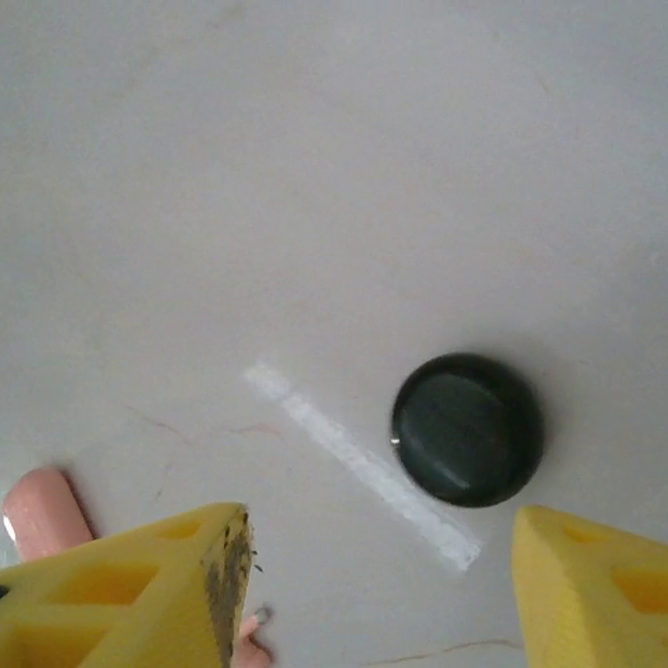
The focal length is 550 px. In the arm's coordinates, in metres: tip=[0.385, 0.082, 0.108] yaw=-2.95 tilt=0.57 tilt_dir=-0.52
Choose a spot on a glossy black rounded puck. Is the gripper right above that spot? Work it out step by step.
Glossy black rounded puck: pixel (466, 418)
Where the gripper would land: (490, 424)
Error right in the image ≈ -0.007 m
Error up in the image ≈ 0.000 m
Image right, in the arm's axes = (cos(yaw), sin(yaw)) = (cos(-2.95), sin(-2.95)) = (-0.982, -0.190)
Image up, in the arm's axes = (-sin(yaw), cos(yaw)) = (0.190, -0.982)
Move = error right * image right + error up * image up = -0.007 * (-0.982, -0.190) + 0.000 * (0.190, -0.982) = (0.007, 0.001) m
Target = tip + move = (0.385, 0.082) + (0.007, 0.001) = (0.392, 0.083) m
Distance to move = sqrt(0.007^2 + 0.001^2) = 0.007 m
Lined up (within 0.02 m)? 0.007 < 0.02, so yes
